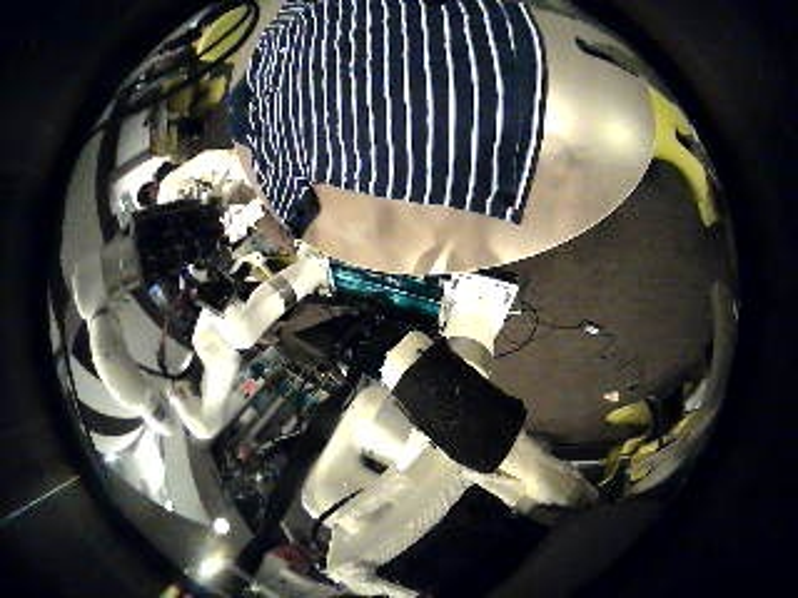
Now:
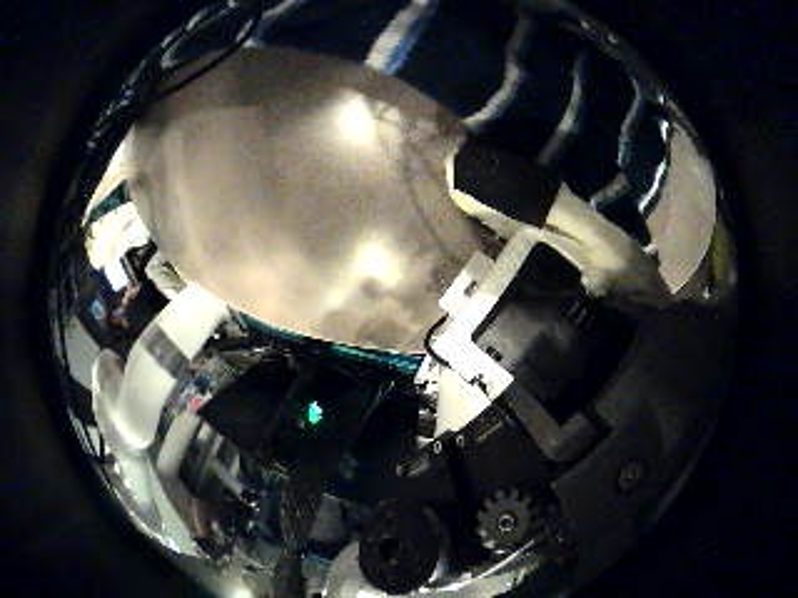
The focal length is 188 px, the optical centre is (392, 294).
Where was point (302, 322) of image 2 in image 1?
[382, 264]
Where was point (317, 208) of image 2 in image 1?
[394, 219]
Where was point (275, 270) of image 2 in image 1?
[375, 240]
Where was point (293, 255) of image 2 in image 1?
[384, 234]
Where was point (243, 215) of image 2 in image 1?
[366, 219]
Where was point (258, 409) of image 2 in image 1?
[336, 336]
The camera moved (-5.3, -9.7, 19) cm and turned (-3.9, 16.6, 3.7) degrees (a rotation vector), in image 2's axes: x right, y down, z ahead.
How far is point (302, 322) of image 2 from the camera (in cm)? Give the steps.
In image 1: (382, 264)
Lens distortion: small
Without the rotation = (382, 264) rotated by (3.9, -16.6, -3.7) degrees = (322, 251)
Disparity in y = 251 - 322 = -71 px
Pixels from centre = 251 - 294 = -43 px
Depth = (focal length × move down - pixels from centre × move ahead) / disparity = (188 × (-9.7) - (-43) × 19) / (-71) = (-1823.6 - (-817)) / (-71) = -1006.6 / (-71) = 14.2 cm
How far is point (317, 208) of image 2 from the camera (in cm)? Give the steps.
In image 1: (394, 219)
Lens distortion: too large to triangulate
Depth ≈ 7.8 cm
